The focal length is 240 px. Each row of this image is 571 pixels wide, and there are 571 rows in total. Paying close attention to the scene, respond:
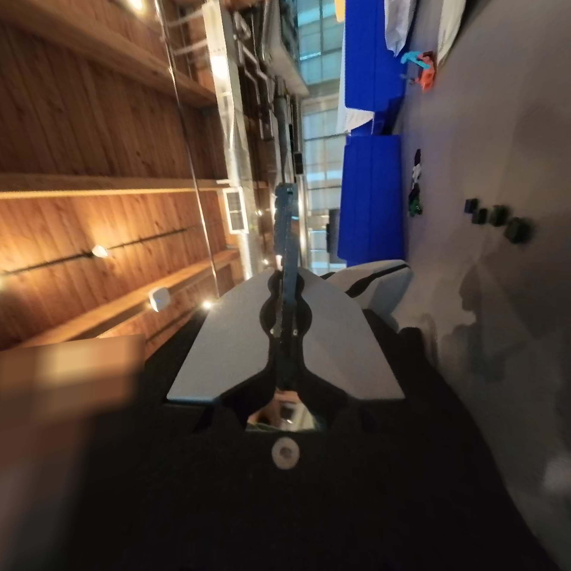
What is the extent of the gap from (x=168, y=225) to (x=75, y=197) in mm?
1162

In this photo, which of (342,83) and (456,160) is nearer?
(456,160)

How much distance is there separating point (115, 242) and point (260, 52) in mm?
4654

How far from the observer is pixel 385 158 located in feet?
1.46

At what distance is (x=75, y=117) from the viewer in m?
2.33

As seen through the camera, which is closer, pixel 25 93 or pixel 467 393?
pixel 467 393

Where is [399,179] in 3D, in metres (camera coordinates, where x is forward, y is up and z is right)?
(0.426, 0.189, 0.203)

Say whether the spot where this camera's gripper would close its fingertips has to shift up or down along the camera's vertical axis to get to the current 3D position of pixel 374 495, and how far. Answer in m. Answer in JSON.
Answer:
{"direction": "down", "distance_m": 0.047}

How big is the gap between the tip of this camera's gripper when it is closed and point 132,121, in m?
3.85

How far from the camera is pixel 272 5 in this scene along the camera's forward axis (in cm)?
432.4

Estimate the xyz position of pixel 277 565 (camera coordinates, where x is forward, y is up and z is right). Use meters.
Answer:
(0.037, -0.043, -0.001)

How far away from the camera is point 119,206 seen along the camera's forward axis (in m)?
2.75

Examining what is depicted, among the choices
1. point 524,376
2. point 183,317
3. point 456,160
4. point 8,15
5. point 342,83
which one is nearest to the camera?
point 524,376

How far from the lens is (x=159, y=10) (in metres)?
2.55

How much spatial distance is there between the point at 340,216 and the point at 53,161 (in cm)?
300.0

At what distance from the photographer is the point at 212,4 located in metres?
3.13

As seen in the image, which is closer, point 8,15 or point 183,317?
point 8,15

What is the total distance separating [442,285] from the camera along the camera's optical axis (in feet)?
0.63

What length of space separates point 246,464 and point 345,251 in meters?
0.37

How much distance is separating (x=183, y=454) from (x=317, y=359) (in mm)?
41

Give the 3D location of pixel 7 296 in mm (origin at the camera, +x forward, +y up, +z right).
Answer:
(1914, -89, -2218)

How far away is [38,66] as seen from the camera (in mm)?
2060

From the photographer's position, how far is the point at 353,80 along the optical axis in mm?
435

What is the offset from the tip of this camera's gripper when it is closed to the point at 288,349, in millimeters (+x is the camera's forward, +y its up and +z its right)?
(-18, -42, 1)

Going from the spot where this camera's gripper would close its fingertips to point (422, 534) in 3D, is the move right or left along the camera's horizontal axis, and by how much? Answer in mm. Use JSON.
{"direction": "right", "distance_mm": 22}

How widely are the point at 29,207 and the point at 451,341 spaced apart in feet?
9.94

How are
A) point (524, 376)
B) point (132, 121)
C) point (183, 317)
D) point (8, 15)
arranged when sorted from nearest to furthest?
point (524, 376)
point (8, 15)
point (132, 121)
point (183, 317)
